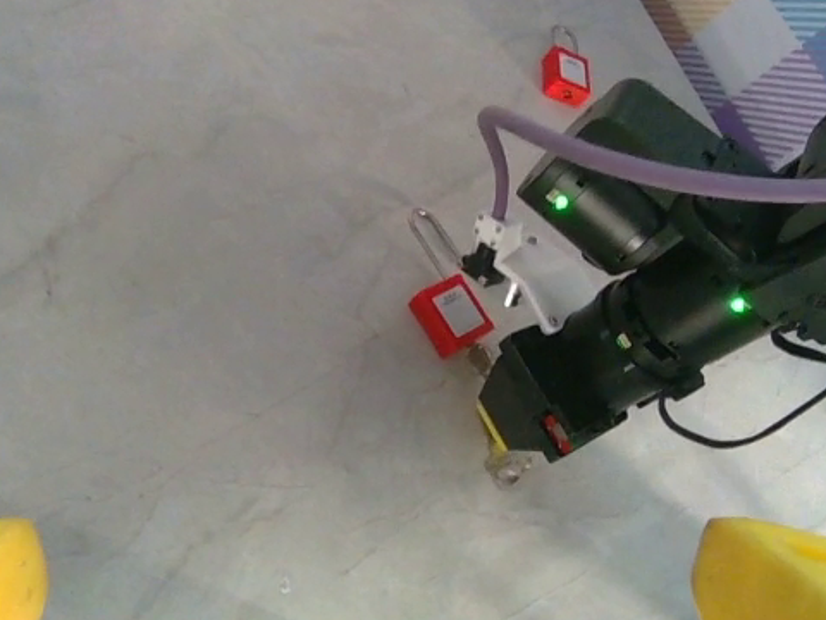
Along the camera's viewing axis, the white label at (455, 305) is 45 cm out.
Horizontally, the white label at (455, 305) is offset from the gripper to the right.
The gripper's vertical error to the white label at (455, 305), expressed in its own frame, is 13 cm down.
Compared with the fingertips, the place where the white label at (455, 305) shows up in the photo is higher.
